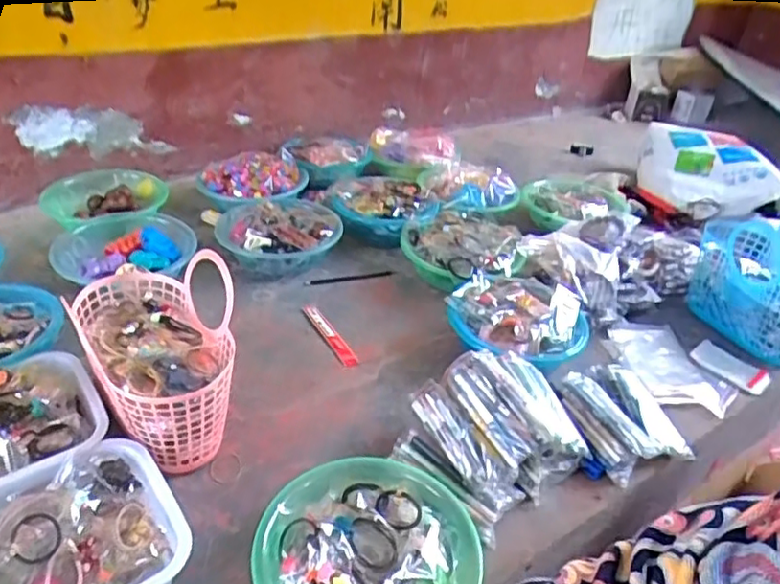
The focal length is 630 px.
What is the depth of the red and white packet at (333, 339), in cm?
107.4
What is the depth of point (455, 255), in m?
1.21
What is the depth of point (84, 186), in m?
1.30
